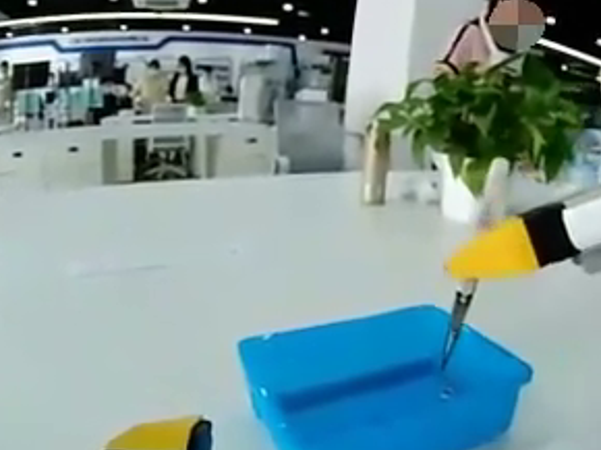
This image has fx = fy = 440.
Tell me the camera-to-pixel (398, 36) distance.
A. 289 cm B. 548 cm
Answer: A
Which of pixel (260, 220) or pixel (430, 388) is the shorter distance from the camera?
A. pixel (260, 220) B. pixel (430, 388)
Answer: B
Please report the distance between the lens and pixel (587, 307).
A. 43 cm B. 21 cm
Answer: A
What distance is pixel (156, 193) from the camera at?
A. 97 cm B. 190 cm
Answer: A
